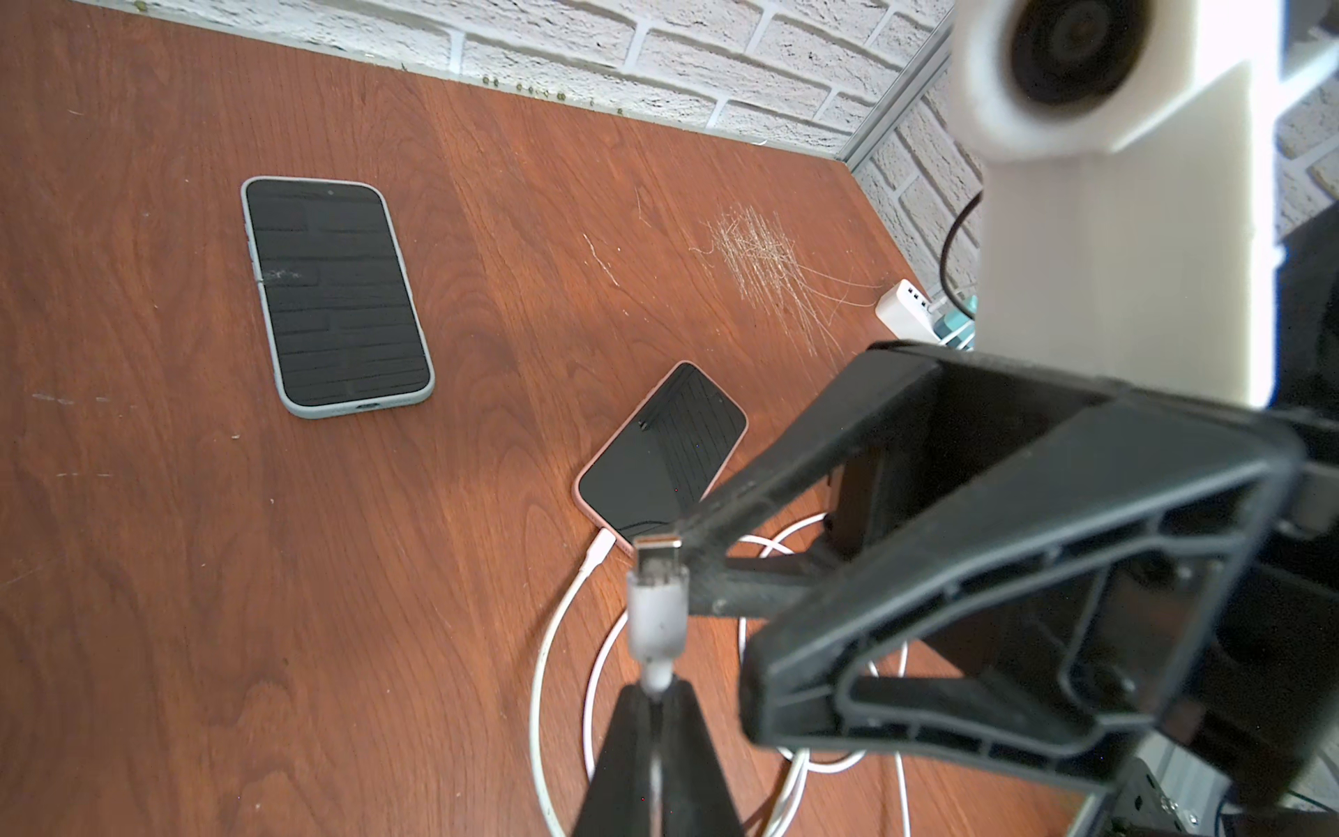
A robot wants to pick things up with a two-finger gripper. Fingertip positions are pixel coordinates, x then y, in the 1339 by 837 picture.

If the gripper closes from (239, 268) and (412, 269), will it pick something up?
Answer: Yes

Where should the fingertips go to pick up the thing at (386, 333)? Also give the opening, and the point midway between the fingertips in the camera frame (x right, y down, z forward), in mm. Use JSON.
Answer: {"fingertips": [[240, 297], [422, 289]], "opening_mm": 90, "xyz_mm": [-191, -74, 278]}

